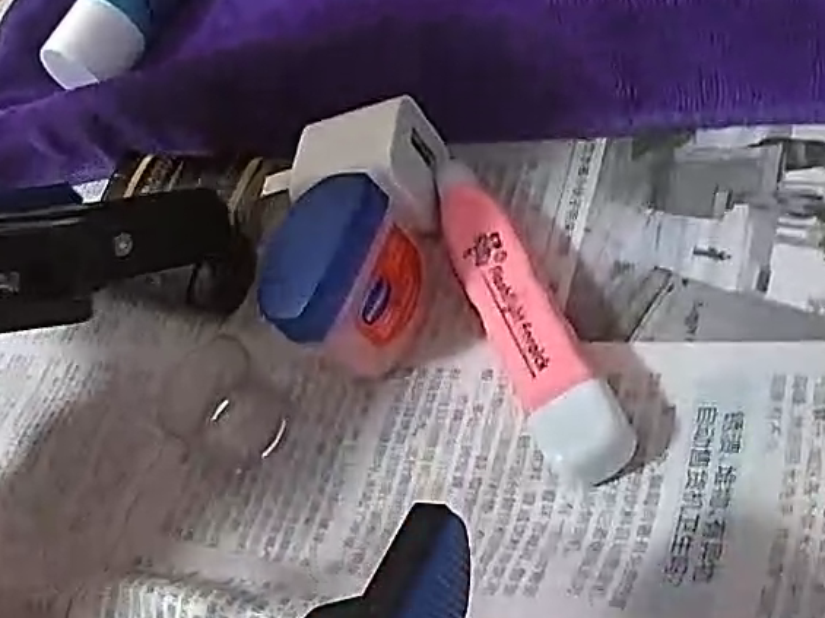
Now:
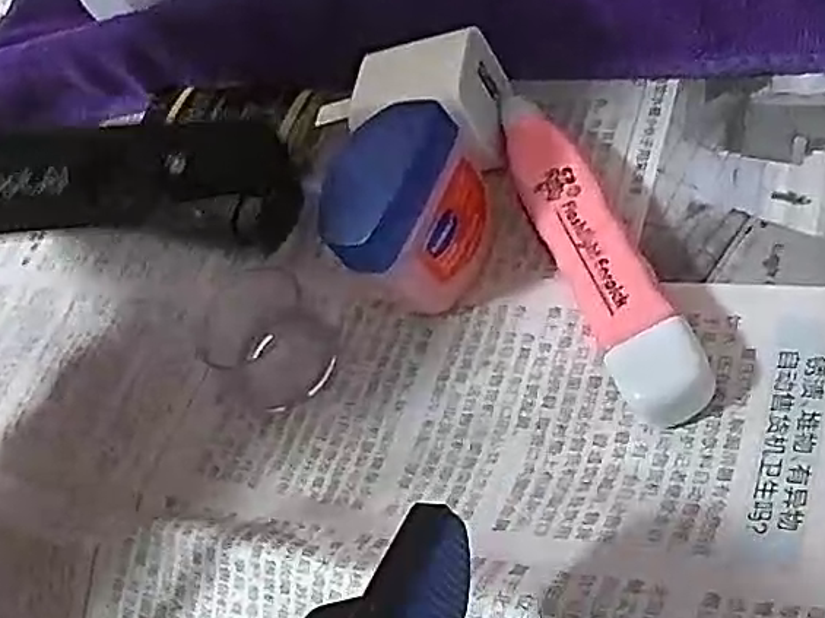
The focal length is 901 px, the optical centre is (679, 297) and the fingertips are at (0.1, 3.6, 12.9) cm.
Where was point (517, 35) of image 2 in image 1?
[454, 99]
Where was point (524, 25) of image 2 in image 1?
[461, 88]
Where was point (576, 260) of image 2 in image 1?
[502, 324]
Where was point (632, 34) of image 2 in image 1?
[561, 95]
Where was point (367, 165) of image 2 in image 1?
[303, 238]
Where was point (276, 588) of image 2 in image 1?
out of view
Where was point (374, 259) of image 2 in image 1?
[310, 330]
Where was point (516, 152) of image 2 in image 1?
[448, 217]
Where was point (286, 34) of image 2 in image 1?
[243, 99]
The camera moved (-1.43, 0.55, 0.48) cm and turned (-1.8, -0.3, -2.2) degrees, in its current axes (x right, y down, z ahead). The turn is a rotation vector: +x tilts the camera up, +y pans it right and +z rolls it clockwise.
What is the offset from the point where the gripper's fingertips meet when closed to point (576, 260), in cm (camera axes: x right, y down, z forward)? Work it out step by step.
Match in image 1: (502, 324)
Lens distortion: small
Without the rotation = (502, 324) rotated by (1.8, 0.3, 2.2) degrees = (507, 289)
Shift in x = 507 − 576 = -69 px
Pixels from centre = 507 − 679 = -172 px
Depth = (focal length × move right − pixels from centre × move ahead) ÷ shift = (901 × (-1.43) − (-172) × 0.48) ÷ (-69) = (-1288.43 − (-82.56)) ÷ (-69) = -1205.87 ÷ (-69) = 17.5 cm
Right of the camera = (x − centre x) × depth ÷ focal length = (576 − 679) × 17.5 ÷ 901 = -2.0 cm
Down from the camera = (y − centre y) × depth ÷ focal length = (260 − 297) × 17.5 ÷ 901 = -0.7 cm
From the fingertips = (right, down, depth) − fingertips = (-2.0, -0.7, 17.5) − (0.1, 3.6, 12.9) = (-2.1, -4.3, 4.6) cm
Between the fingers? no
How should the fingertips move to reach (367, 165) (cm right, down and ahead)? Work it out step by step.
Match in image 1: (303, 238)
Lens distortion: too large to triangulate
Depth by eye ≈ 16.3 cm
Right of the camera ≈ -5.9 cm
Down from the camera ≈ -2.5 cm
From the fingertips = (right, down, depth) − fingertips = (-5.9, -2.5, 16.3) − (0.1, 3.6, 12.9) = (-6.0, -6.1, 3.4) cm
Between the fingers? no
